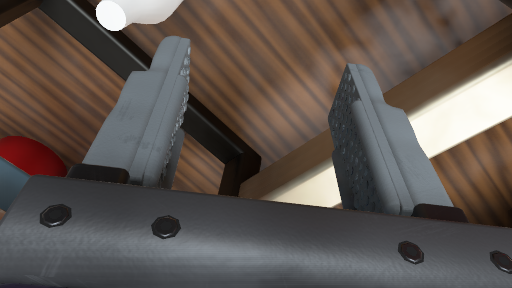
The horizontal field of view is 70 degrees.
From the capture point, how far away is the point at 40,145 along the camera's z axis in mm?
428

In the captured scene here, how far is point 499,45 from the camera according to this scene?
0.224m

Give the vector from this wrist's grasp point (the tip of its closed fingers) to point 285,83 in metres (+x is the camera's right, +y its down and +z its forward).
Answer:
(0.025, -0.032, 0.201)

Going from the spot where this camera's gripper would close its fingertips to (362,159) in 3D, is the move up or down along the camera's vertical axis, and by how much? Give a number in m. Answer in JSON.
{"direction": "down", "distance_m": 0.031}

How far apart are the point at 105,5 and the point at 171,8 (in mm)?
53

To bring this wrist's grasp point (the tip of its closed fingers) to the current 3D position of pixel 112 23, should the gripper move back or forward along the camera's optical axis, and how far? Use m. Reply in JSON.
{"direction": "forward", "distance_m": 0.045}

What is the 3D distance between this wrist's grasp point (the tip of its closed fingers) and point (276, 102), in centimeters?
21.6

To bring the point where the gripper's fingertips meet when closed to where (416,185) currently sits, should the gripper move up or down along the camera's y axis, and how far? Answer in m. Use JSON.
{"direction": "down", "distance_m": 0.036}

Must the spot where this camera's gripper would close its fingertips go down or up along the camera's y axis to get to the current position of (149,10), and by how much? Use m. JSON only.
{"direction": "up", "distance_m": 0.053}

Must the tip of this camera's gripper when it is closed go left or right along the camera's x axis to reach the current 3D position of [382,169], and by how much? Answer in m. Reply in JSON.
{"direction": "right", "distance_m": 0.031}

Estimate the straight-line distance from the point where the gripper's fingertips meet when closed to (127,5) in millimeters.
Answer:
97

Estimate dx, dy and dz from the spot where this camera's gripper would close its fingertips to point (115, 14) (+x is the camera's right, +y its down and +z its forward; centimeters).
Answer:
(-7.7, -4.2, 4.1)

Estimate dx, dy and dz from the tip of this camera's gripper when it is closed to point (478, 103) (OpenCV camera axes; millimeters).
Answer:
(137, 0, 80)

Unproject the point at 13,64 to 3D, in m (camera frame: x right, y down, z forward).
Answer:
(-0.243, -0.080, 0.369)

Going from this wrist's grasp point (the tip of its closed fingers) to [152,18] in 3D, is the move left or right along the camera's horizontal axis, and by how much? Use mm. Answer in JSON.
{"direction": "left", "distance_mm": 67}

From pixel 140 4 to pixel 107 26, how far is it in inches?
0.92

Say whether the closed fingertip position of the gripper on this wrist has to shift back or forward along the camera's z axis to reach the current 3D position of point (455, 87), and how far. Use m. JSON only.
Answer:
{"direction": "forward", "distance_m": 0.078}

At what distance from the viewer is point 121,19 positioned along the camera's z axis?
0.194 m

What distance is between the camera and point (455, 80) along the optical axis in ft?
0.759
